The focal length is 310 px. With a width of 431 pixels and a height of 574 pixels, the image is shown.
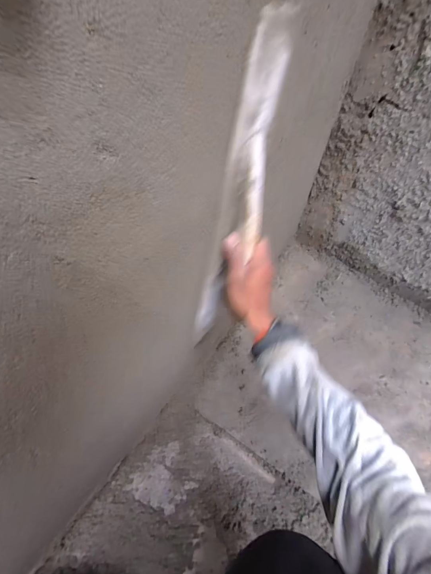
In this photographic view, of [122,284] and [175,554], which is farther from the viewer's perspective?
[175,554]

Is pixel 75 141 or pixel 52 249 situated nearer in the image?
pixel 75 141

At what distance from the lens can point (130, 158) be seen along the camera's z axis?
22.8cm

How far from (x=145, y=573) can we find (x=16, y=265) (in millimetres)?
649

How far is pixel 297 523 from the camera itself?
0.616 metres

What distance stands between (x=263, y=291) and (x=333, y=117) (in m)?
0.415

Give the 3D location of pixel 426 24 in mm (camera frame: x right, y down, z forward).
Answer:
(316, -394, 465)

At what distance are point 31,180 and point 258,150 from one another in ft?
0.881

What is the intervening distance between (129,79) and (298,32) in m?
0.236

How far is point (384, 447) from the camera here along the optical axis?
0.346 meters

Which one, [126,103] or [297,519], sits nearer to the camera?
[126,103]

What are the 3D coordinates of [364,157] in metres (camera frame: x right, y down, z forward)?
(0.316, -0.275, 0.663)

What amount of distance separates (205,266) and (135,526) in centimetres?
52.4

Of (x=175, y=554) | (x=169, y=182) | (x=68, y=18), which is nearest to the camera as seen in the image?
(x=68, y=18)

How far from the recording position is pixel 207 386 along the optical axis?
2.468ft

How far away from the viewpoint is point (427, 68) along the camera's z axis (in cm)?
50.1

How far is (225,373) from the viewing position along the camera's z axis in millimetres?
763

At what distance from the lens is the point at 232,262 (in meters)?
0.447

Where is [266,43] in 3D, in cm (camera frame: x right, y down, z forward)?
(4.7, -22.0, 28.2)

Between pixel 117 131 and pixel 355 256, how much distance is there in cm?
81.4

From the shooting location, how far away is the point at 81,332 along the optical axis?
289mm

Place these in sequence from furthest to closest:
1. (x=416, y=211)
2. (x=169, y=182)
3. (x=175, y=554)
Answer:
(x=416, y=211), (x=175, y=554), (x=169, y=182)

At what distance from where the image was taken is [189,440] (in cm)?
70.1
